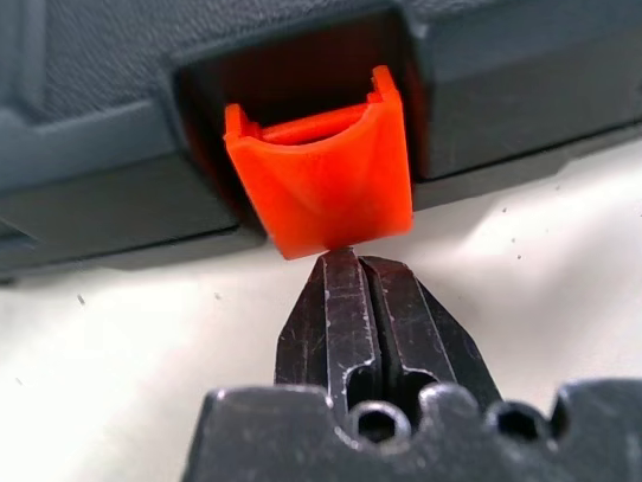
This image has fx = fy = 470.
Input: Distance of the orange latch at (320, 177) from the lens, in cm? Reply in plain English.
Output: From the viewpoint of this photo, the orange latch at (320, 177) is 7.2cm away.
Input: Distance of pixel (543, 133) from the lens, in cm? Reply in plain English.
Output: From the viewpoint of this photo, pixel (543, 133) is 8.1cm away.
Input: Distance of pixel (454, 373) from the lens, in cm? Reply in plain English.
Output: From the viewpoint of this photo, pixel (454, 373) is 6.3cm away.
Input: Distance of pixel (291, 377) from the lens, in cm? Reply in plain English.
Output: From the viewpoint of this photo, pixel (291, 377) is 6.3cm away.
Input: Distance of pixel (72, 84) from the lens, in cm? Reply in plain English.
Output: From the viewpoint of this photo, pixel (72, 84) is 7.0cm away.
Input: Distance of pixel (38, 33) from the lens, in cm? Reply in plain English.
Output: From the viewpoint of this photo, pixel (38, 33) is 7.4cm away.
